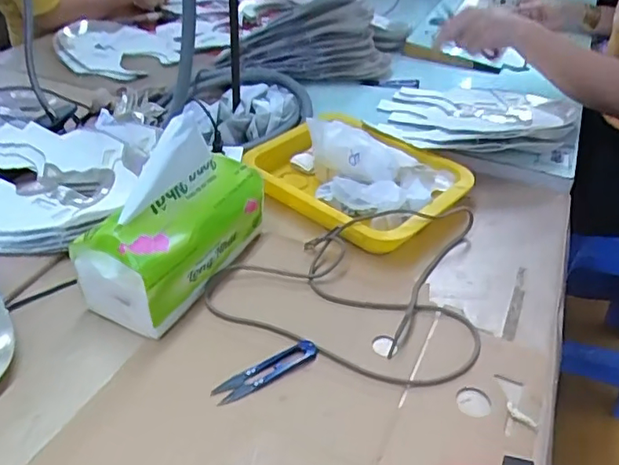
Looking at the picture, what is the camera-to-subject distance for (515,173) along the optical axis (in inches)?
29.90

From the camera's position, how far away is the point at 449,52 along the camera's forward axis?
1024 mm

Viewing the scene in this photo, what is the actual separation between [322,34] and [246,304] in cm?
48.2

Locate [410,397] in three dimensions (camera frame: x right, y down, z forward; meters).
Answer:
(0.088, 0.144, 0.490)

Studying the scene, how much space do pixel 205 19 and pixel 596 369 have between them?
115.9 cm

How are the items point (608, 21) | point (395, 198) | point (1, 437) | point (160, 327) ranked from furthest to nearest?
point (608, 21) > point (395, 198) > point (160, 327) > point (1, 437)

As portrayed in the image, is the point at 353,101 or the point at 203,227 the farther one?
the point at 353,101

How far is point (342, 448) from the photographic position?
0.44m

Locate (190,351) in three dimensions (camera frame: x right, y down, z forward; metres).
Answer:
(-0.113, 0.113, 0.534)

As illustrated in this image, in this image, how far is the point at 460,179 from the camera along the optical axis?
2.320 ft

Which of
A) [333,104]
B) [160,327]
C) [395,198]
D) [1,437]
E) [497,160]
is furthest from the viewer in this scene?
[333,104]

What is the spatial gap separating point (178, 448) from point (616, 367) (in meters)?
1.11

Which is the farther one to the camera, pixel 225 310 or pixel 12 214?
pixel 12 214

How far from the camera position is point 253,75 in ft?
2.95

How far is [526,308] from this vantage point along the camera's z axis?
579mm

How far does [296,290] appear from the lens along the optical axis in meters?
0.59

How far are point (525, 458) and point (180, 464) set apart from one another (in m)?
0.27

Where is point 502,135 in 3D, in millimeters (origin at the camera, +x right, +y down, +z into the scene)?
(265, -133, 772)

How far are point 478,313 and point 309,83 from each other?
48.2 centimetres

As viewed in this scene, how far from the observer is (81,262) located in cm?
52.1

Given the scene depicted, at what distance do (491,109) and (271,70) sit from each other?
34.7cm

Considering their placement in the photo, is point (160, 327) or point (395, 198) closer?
point (160, 327)

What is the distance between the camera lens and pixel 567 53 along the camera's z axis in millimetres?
832
